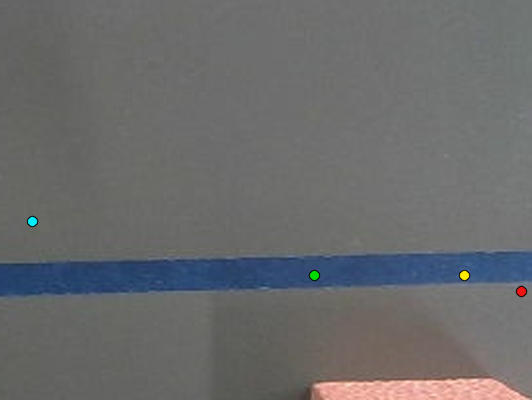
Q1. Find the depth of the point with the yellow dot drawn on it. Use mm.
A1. about 292 mm

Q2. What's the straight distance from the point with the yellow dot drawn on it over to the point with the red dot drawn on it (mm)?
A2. about 19 mm

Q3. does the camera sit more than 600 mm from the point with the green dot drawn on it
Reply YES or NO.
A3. NO

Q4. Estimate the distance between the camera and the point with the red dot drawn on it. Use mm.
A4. about 295 mm

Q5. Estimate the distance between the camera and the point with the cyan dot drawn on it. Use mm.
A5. about 269 mm

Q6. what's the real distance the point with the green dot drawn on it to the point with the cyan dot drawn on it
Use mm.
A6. about 87 mm

